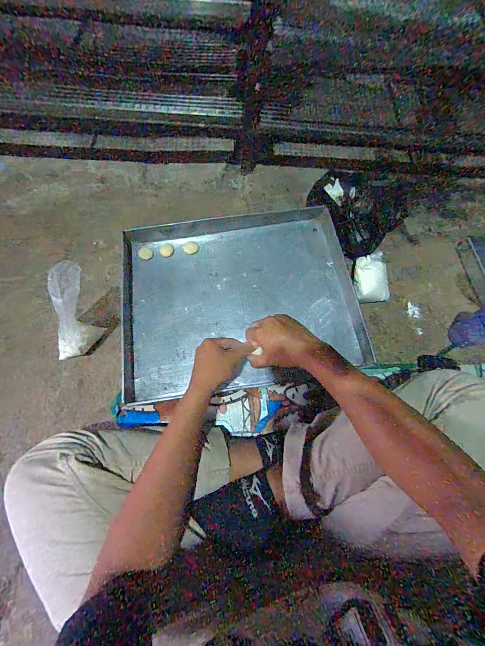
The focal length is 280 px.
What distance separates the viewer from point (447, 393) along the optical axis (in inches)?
15.88

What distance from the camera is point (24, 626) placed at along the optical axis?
1.532 feet

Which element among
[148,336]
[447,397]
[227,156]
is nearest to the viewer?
[447,397]

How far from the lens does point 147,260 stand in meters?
0.694

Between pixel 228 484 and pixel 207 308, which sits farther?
pixel 207 308

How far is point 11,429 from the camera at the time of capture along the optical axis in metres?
0.564

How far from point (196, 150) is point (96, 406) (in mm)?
763

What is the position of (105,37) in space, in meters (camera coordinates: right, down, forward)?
(-0.325, -0.679, 0.670)

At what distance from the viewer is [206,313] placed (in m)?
0.655

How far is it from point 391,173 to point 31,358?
2.939 ft

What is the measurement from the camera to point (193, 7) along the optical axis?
63.2cm

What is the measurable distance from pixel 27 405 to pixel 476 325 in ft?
3.343

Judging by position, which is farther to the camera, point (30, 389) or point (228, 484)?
point (30, 389)

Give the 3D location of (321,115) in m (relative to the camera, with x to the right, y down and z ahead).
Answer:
(0.192, -0.508, 0.690)

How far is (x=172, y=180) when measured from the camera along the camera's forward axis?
2.678ft

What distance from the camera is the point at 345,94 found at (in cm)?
63.1

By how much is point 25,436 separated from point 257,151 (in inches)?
35.26

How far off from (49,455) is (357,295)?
0.642 meters

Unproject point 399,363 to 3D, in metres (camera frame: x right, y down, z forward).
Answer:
(0.349, 0.092, 0.629)

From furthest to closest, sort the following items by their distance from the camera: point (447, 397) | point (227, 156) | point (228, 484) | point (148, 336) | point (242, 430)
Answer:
point (227, 156) → point (148, 336) → point (242, 430) → point (228, 484) → point (447, 397)

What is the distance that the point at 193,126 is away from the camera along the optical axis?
817mm

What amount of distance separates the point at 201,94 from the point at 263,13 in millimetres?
222

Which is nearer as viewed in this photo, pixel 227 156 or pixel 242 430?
pixel 242 430
